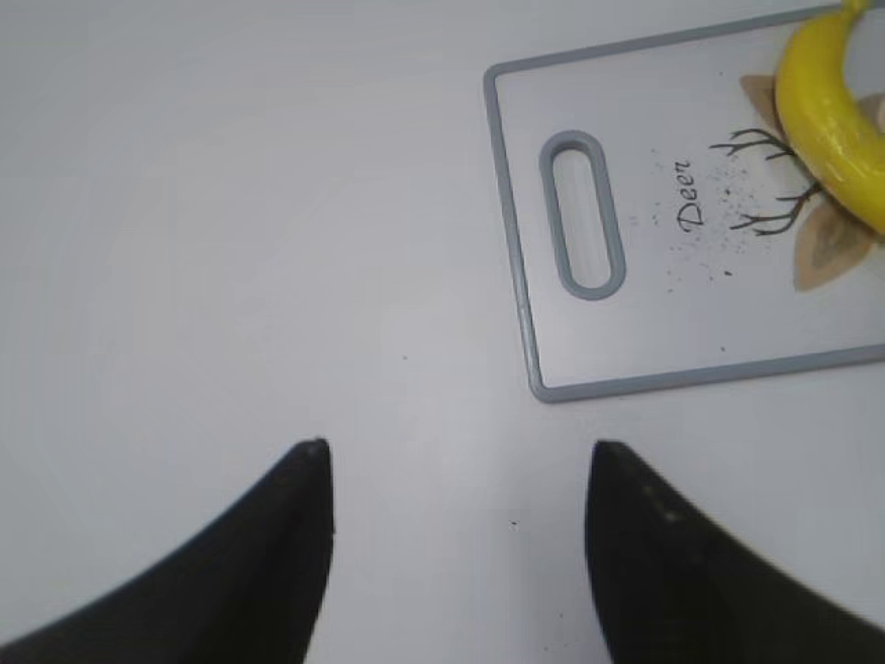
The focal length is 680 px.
The banana at column 837, row 144 lies ahead of the gripper tips, along the gripper axis, by 29.0 cm.
The left/right gap between the gripper fingers and the banana at column 837, row 144 measures 21.4 cm right.
